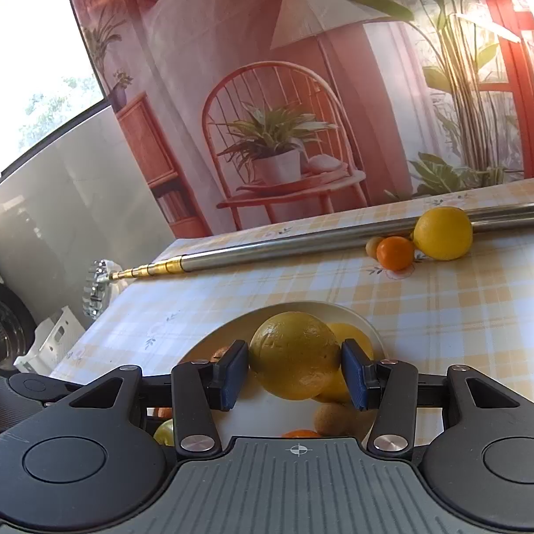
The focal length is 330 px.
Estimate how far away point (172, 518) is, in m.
0.036
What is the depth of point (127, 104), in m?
0.866
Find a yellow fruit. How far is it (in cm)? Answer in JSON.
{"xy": [294, 354], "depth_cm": 13.1}
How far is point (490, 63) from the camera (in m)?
0.486
